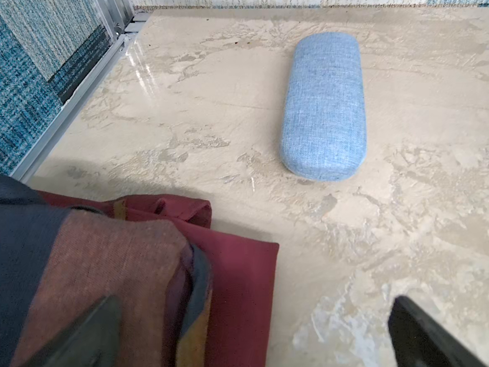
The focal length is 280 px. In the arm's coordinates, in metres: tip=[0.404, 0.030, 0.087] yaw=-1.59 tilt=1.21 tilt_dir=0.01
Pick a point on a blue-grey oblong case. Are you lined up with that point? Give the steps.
Blue-grey oblong case: at (323, 109)
Where the gripper would land if lowered vertically: (258, 346)
Gap right in the picture: about 0.052 m
Gap up in the picture: about 0.133 m
Picture right, in the arm's axes = (cos(yaw), sin(yaw)) = (cos(-1.59), sin(-1.59)) = (-0.019, -1.000)
Picture up, in the arm's axes = (-sin(yaw), cos(yaw)) = (1.000, -0.019)
Move = gap right * picture right + gap up * picture up = 0.052 * (-0.019, -1.000) + 0.133 * (1.000, -0.019) = (0.132, -0.055) m
New position = tip + move = (0.404, 0.030) + (0.132, -0.055) = (0.536, -0.025) m
Distance to move = sqrt(0.132^2 + (-0.055)^2) = 0.143 m
Lined up (within 0.02 m)? 0.143 >= 0.02, so no
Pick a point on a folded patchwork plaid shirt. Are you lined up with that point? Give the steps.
Folded patchwork plaid shirt: at (41, 256)
Where the gripper would land if lowered vertically: (258, 346)
Gap right in the picture: about -0.077 m
Gap up in the picture: about 0.018 m
Picture right, in the arm's axes = (cos(yaw), sin(yaw)) = (cos(-1.59), sin(-1.59)) = (-0.019, -1.000)
Picture up, in the arm's axes = (-sin(yaw), cos(yaw)) = (1.000, -0.019)
Move = gap right * picture right + gap up * picture up = -0.077 * (-0.019, -1.000) + 0.018 * (1.000, -0.019) = (0.019, 0.077) m
New position = tip + move = (0.404, 0.030) + (0.019, 0.077) = (0.423, 0.107) m
Distance to move = sqrt(0.019^2 + 0.077^2) = 0.079 m
Lined up (within 0.02 m)? 0.079 >= 0.02, so no
